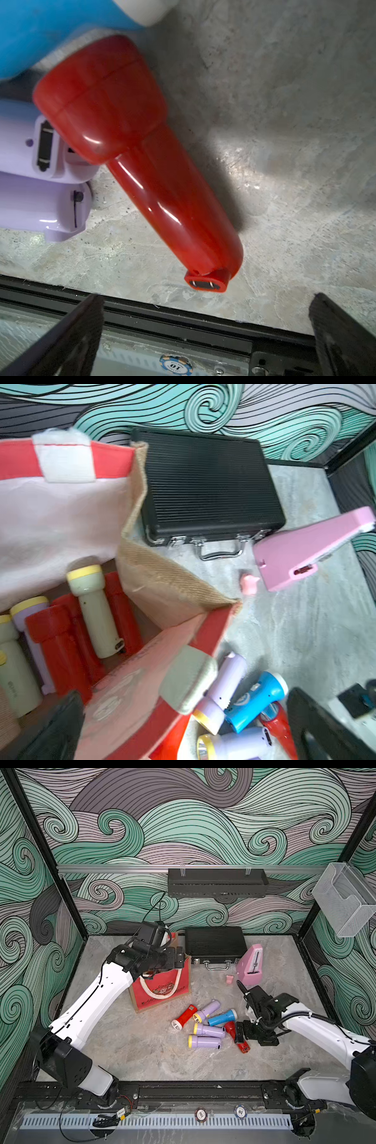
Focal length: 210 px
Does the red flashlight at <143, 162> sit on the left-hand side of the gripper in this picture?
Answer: yep
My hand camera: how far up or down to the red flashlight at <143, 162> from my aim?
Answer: up: 55 millimetres
